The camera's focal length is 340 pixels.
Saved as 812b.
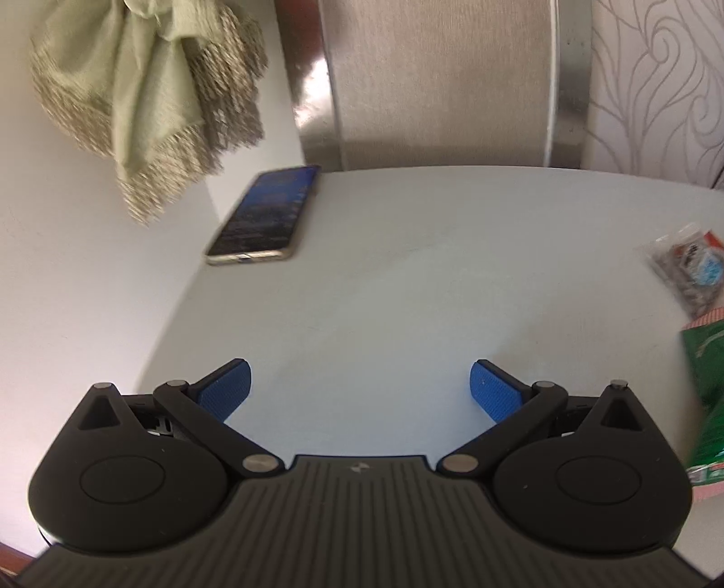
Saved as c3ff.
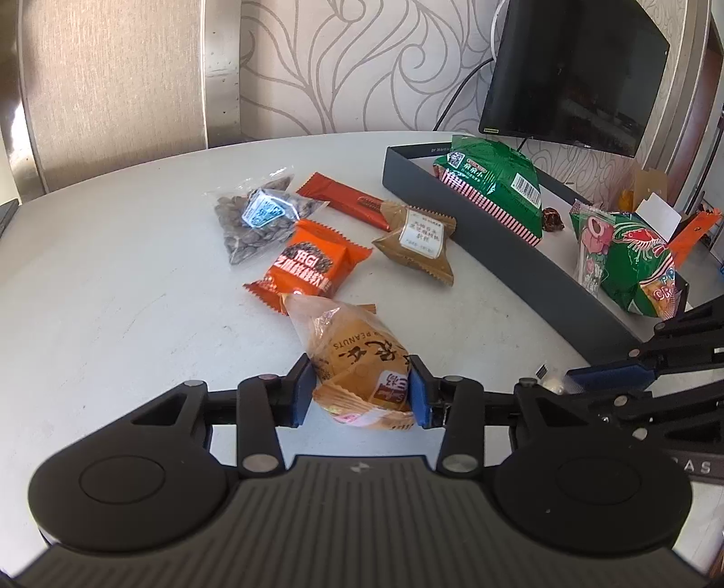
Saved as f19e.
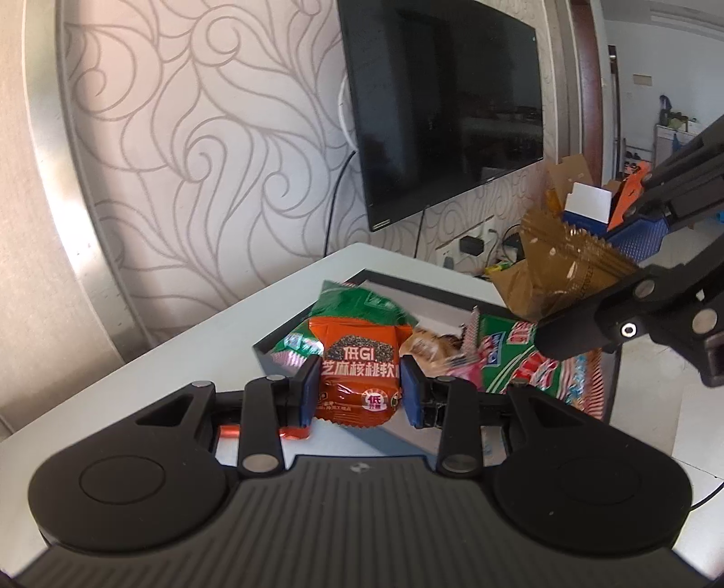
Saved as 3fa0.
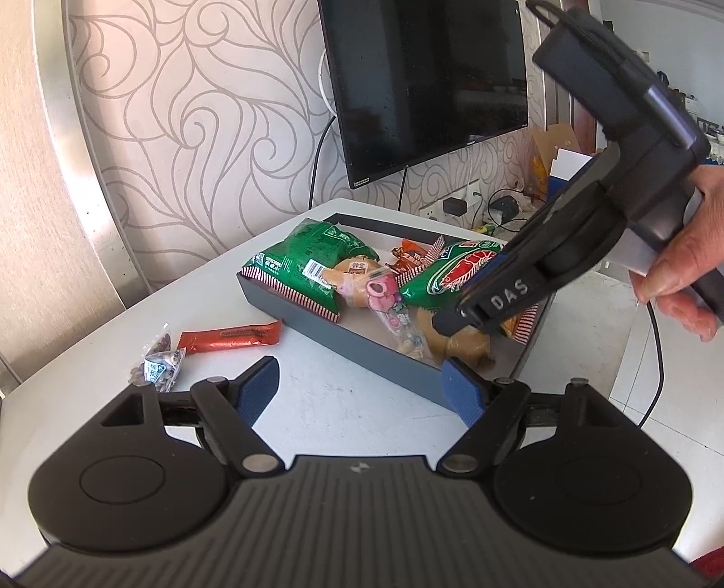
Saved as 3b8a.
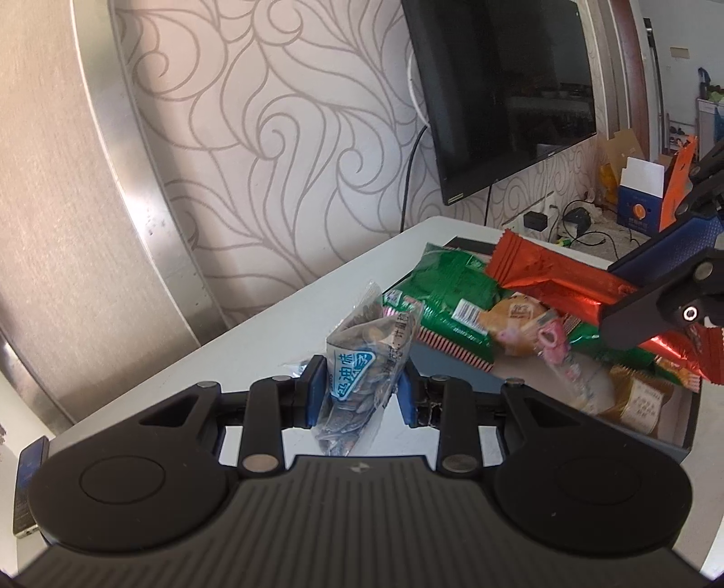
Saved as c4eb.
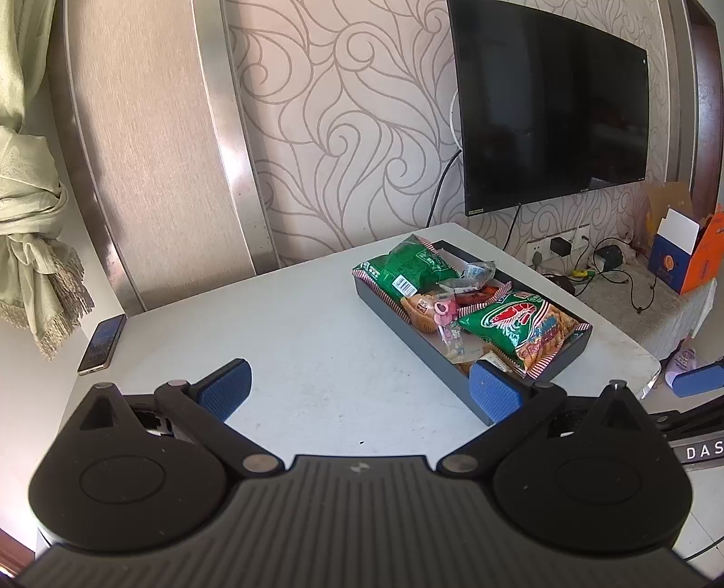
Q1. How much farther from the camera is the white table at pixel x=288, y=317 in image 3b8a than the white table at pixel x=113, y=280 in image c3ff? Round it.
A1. 24 cm

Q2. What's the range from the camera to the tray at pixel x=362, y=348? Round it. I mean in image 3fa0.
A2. 27 cm

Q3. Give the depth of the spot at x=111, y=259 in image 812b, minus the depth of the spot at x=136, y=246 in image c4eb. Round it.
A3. -29 cm

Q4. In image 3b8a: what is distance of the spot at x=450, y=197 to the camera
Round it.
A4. 68 cm

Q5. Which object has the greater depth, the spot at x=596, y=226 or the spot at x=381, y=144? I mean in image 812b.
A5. the spot at x=381, y=144

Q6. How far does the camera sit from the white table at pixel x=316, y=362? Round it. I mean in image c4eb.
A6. 44 cm

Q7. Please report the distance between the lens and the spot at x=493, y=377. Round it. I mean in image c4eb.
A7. 11 cm

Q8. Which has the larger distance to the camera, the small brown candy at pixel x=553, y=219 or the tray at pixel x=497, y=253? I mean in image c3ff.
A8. the small brown candy

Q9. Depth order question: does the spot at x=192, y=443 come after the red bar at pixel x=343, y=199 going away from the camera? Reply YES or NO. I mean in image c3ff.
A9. NO

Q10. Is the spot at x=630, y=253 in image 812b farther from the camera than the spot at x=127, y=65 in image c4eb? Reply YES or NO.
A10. NO

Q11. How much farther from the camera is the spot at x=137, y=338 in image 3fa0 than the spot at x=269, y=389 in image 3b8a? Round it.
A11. 29 cm

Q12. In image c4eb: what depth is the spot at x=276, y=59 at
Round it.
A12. 59 cm

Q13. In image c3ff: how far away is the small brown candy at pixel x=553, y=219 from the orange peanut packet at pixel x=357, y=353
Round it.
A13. 29 cm

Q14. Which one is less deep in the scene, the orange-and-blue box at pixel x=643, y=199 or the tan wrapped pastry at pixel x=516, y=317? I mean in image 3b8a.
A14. the tan wrapped pastry

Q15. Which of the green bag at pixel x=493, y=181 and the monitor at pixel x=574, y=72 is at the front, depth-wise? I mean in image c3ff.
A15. the green bag

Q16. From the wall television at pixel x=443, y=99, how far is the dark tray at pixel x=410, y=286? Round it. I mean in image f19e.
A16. 59 cm

